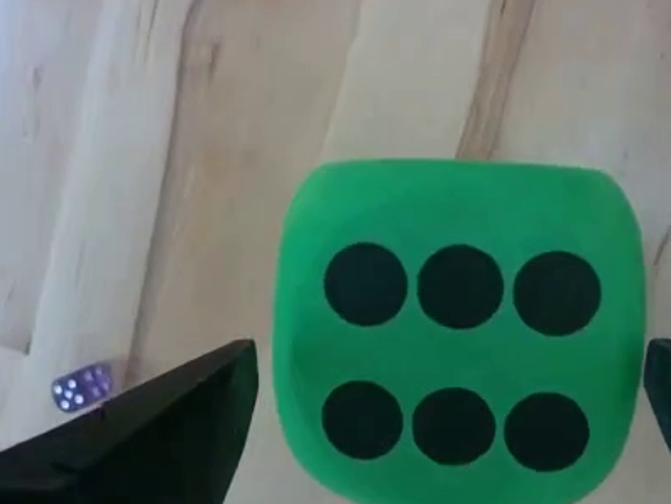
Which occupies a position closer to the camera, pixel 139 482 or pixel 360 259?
pixel 139 482

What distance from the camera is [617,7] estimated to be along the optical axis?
16.6 centimetres

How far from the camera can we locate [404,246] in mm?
107

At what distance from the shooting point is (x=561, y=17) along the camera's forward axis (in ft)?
0.557

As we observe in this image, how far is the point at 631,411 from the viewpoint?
10.4 centimetres

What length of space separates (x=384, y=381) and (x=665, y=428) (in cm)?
5.4

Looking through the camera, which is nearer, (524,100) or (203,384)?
(203,384)

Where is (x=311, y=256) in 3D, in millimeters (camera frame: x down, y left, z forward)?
(1, 4, 112)

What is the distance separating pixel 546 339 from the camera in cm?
10.3

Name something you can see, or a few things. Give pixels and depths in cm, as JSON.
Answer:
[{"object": "green die", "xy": [455, 354], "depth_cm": 10.7}]

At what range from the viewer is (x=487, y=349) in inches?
4.16

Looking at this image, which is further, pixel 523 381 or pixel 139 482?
pixel 523 381

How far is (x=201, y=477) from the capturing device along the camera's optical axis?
0.283ft

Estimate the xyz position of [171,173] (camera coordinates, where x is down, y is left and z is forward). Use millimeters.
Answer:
(-28, 57, 203)

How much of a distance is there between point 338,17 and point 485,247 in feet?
0.379

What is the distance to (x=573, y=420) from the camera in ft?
0.338

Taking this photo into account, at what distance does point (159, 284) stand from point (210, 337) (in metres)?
0.026

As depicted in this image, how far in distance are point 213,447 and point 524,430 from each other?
5.9 centimetres
